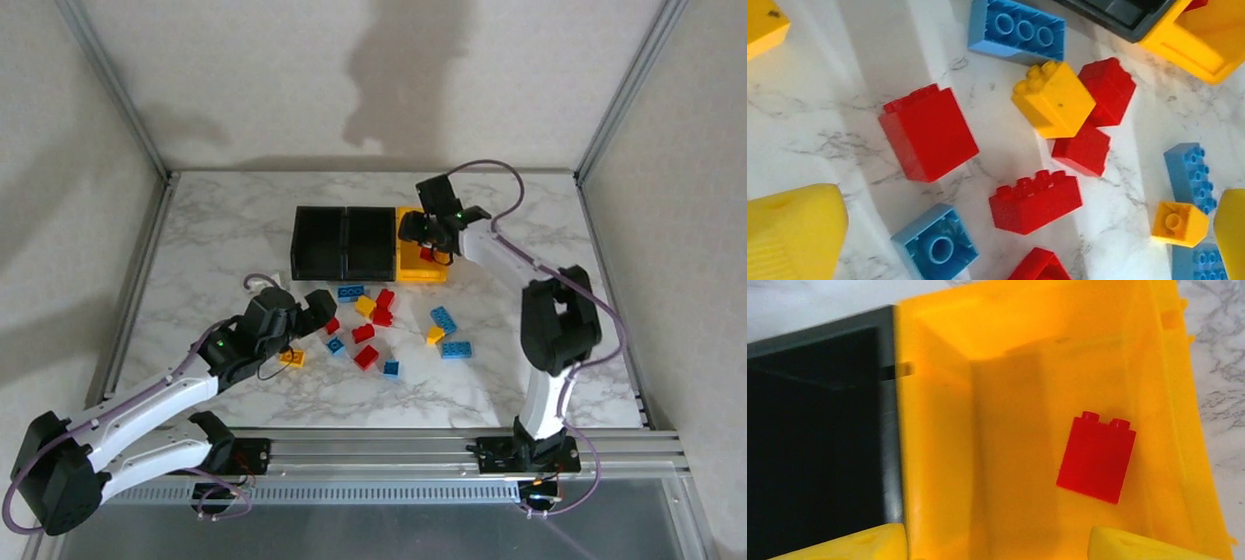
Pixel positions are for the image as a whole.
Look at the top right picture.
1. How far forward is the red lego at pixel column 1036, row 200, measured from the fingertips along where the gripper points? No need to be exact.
About 9 centimeters.
